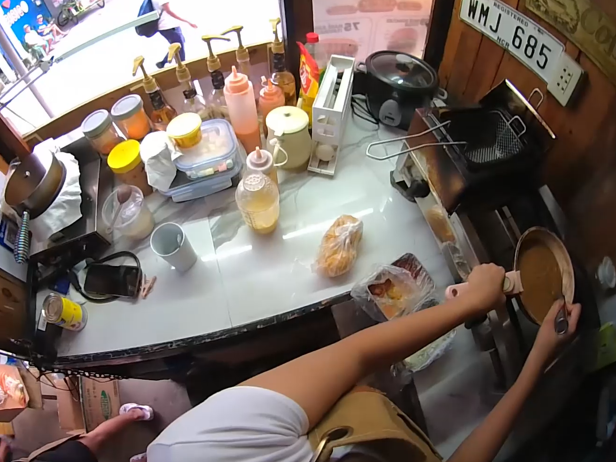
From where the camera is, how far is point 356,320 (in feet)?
1.952

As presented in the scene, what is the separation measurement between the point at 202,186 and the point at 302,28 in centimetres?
49.9

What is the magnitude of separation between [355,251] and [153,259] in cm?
47.0

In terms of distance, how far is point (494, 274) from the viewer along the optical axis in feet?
1.320

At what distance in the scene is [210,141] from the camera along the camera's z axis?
0.667m

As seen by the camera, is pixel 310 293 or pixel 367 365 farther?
pixel 310 293

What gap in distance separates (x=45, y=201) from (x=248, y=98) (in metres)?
0.557

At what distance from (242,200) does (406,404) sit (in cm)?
55.0

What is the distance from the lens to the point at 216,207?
27.96 inches

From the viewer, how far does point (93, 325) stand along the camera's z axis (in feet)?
1.740

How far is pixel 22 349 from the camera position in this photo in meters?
0.421

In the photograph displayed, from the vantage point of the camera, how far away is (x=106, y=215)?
0.572 m

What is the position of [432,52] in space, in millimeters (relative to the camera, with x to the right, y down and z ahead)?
(492, -625, 846)

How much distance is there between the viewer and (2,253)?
44.2 cm

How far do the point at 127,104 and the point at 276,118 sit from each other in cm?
39.0

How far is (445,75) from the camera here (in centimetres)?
86.5

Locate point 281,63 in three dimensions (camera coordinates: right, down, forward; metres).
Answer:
(-0.051, -0.442, 0.675)

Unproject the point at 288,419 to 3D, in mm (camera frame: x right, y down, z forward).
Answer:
(-7, 145, 190)

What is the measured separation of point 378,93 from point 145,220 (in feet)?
2.388
